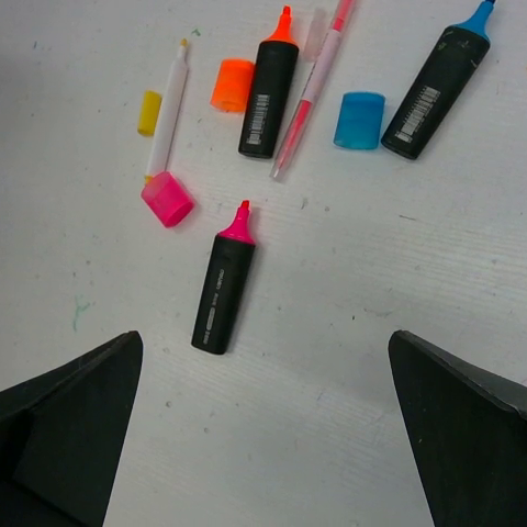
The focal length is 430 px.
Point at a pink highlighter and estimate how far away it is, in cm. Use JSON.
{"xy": [234, 244], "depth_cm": 26.8}
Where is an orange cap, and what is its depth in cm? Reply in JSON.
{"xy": [232, 90], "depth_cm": 28.6}
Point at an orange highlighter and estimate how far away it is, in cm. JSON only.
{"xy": [278, 52], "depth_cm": 27.2}
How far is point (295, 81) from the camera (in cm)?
28.1
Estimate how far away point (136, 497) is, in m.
0.290
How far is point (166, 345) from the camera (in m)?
0.295
